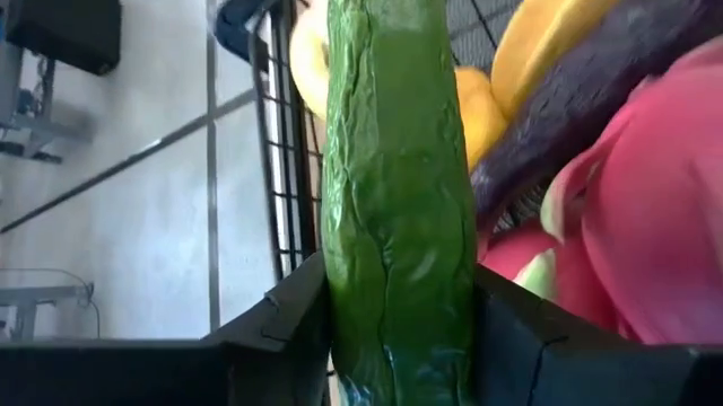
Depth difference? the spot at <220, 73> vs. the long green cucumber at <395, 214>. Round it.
About 200 centimeters
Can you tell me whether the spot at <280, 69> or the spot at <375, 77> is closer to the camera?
The spot at <375, 77>
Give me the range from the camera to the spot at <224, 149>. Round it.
About 194 centimeters
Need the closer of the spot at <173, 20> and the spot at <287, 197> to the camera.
The spot at <287, 197>
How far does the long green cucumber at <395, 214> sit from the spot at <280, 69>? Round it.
About 33 centimeters
